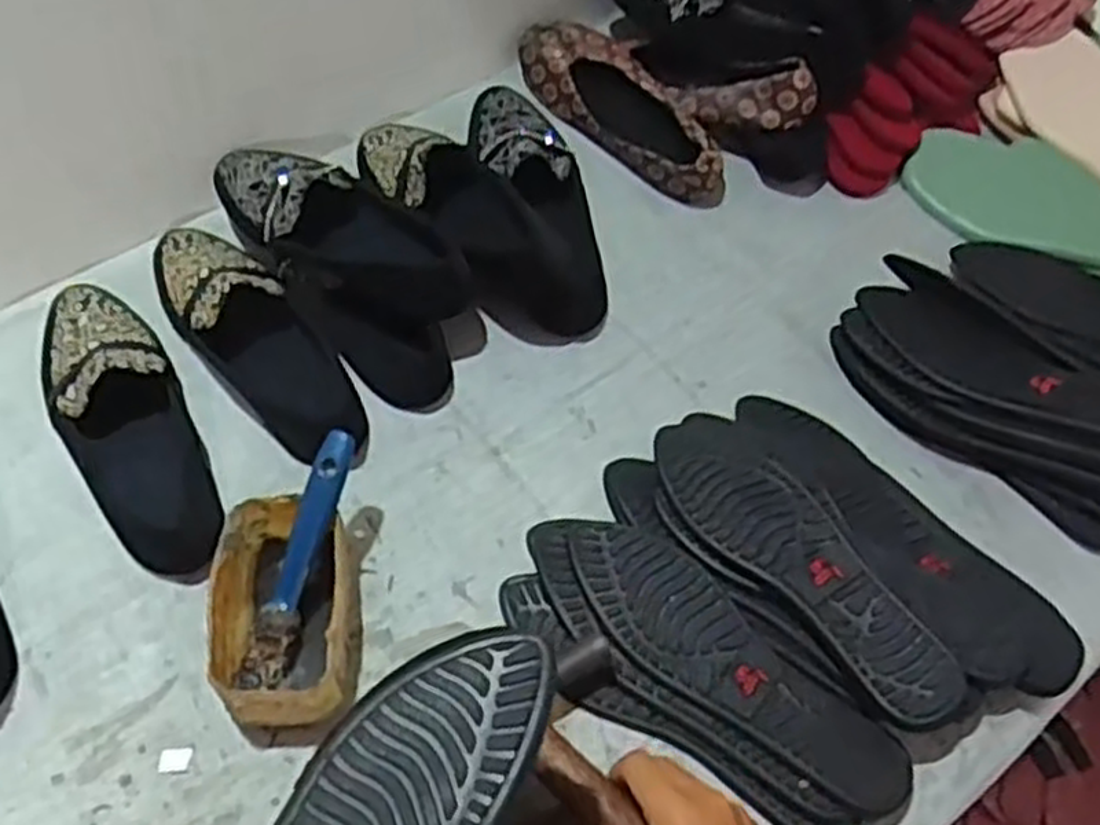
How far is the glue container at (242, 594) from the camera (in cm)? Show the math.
Opposite edges: (285, 493), (284, 729)
Physical size across the line of sight ~ 14.3 cm
Size in the image = sqrt((285 - 284)**2 + (729 - 493)**2) = 236 px
Focal length ~ 990 px
Depth = focal length * physical size / size in the image = 990 * 14.3 / 236 = 60.0 cm
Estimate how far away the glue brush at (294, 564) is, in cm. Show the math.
Opposite edges: (335, 430), (260, 689)
Physical size across the line of sight ~ 16.2 cm
Size in the image = sqrt((335 - 260)**2 + (689 - 430)**2) = 270 px
Depth = focal length * physical size / size in the image = 990 * 16.2 / 270 = 59.4 cm
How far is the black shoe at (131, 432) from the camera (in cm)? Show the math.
Opposite edges: (61, 290), (205, 577)
Physical size across the line of sight ~ 21.7 cm
Size in the image = sqrt((205 - 61)**2 + (577 - 290)**2) = 321 px
Depth = focal length * physical size / size in the image = 990 * 21.7 / 321 = 66.9 cm
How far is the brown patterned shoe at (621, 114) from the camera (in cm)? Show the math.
Opposite edges: (520, 36), (725, 189)
Physical size across the line of sight ~ 22.5 cm
Size in the image = sqrt((725 - 520)**2 + (189 - 36)**2) = 256 px
Depth = focal length * physical size / size in the image = 990 * 22.5 / 256 = 87.0 cm
